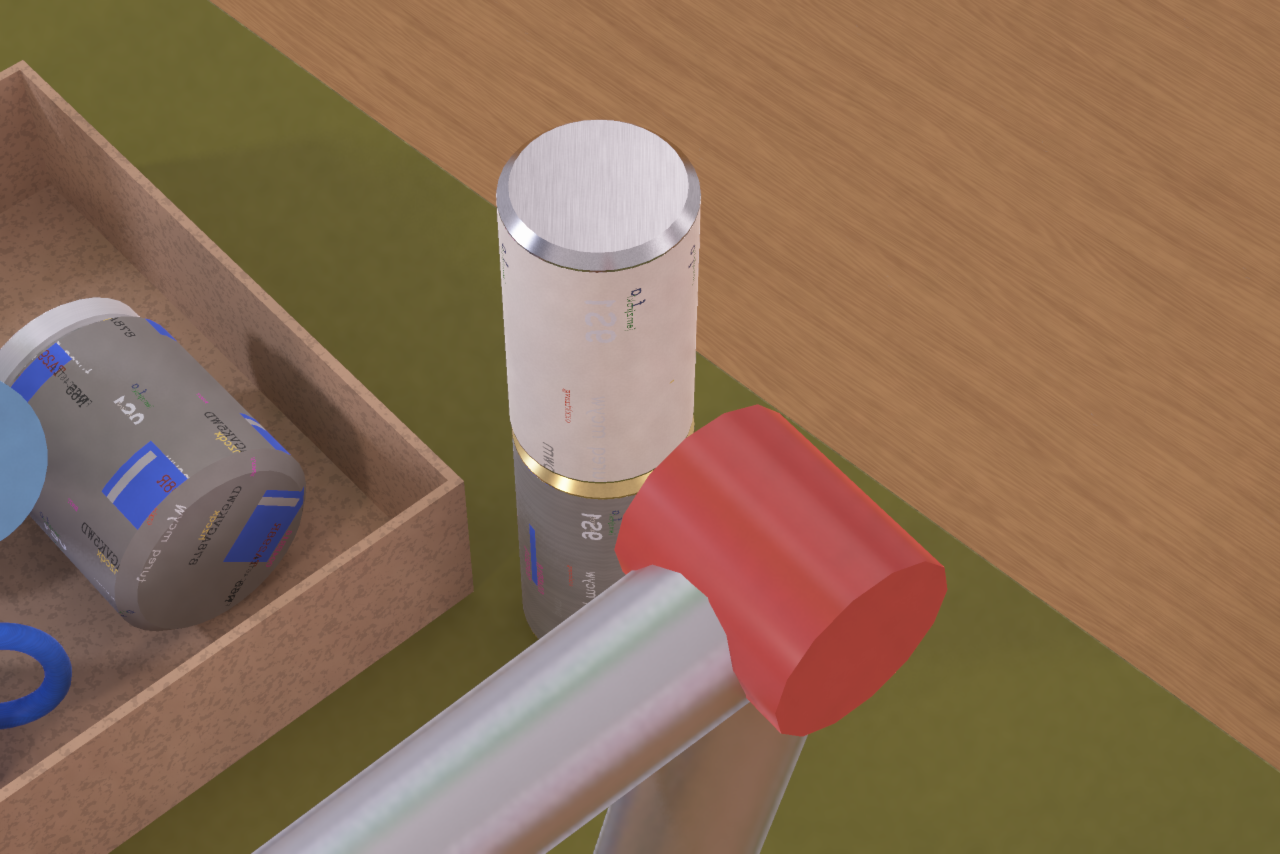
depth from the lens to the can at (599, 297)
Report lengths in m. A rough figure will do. 0.79 m
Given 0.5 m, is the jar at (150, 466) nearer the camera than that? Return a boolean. False
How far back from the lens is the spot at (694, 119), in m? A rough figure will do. 2.07 m
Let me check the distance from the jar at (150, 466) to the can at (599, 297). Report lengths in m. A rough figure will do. 0.22 m
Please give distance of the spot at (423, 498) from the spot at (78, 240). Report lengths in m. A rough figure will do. 0.27 m
